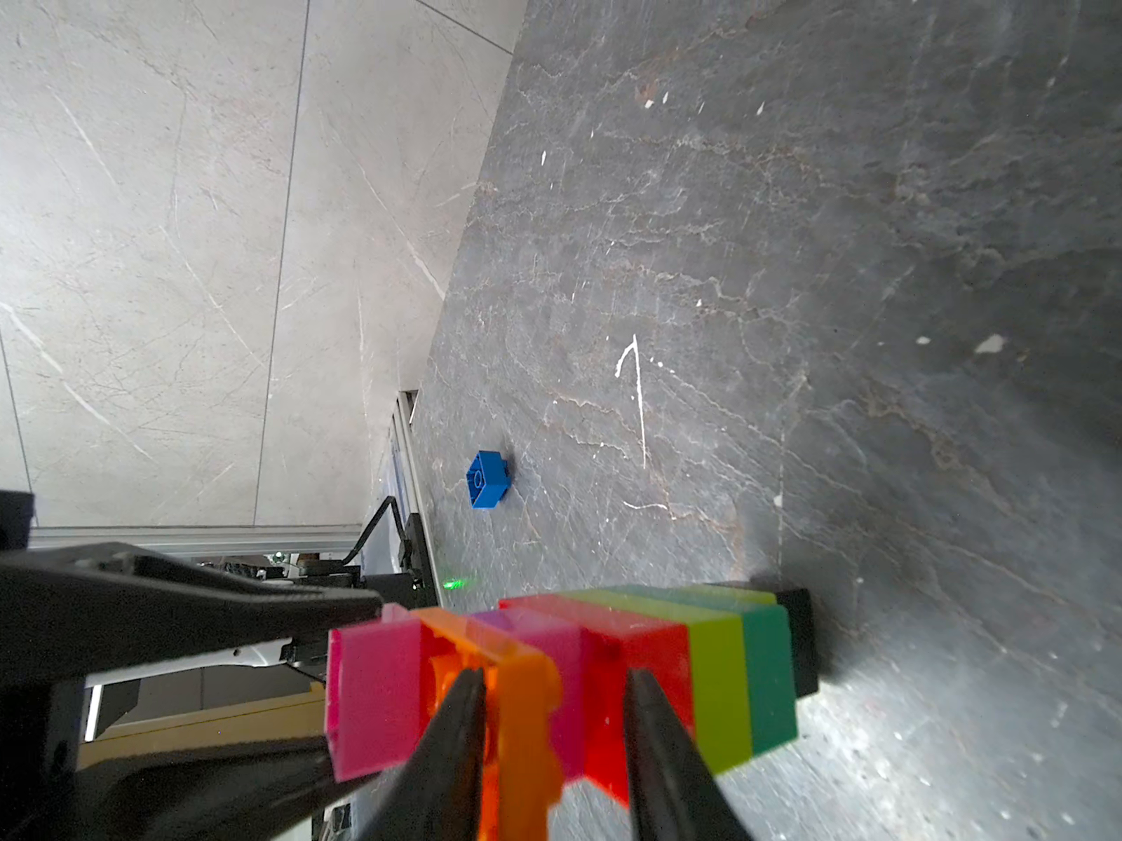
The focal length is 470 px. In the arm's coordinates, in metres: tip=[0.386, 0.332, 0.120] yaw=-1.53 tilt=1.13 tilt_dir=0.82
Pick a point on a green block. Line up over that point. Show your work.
Green block: pixel (715, 628)
Going straight down, the gripper lands at: (567, 690)
Error right in the picture ≈ -0.003 m
Error up in the picture ≈ 0.006 m
Picture right, in the arm's axes = (cos(yaw), sin(yaw)) = (cos(-1.53), sin(-1.53)) = (0.041, -0.999)
Picture up, in the arm's axes = (-sin(yaw), cos(yaw)) = (0.999, 0.041)
Move = error right · picture right + error up · picture up = -0.003 · (0.041, -0.999) + 0.006 · (0.999, 0.041) = (0.006, 0.003) m
Target = tip + move = (0.386, 0.332) + (0.006, 0.003) = (0.392, 0.335) m
Distance to move = √(0.006² + 0.003²) = 0.007 m
Lined up to begin with (within 0.02 m)? 0.007 < 0.02, so yes
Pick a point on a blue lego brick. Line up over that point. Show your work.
Blue lego brick: pixel (486, 477)
Going straight down, the gripper lands at: (567, 690)
Error right in the picture ≈ -0.250 m
Error up in the picture ≈ 0.071 m
Picture right, in the arm's axes = (cos(yaw), sin(yaw)) = (cos(-1.53), sin(-1.53)) = (0.041, -0.999)
Picture up, in the arm's axes = (-sin(yaw), cos(yaw)) = (0.999, 0.041)
Move = error right · picture right + error up · picture up = -0.250 · (0.041, -0.999) + 0.071 · (0.999, 0.041) = (0.061, 0.253) m
Target = tip + move = (0.386, 0.332) + (0.061, 0.253) = (0.447, 0.585) m
Distance to move = √(0.061² + 0.253²) = 0.260 m
Lined up to begin with (within 0.02 m)? 0.260 ≥ 0.02, so no
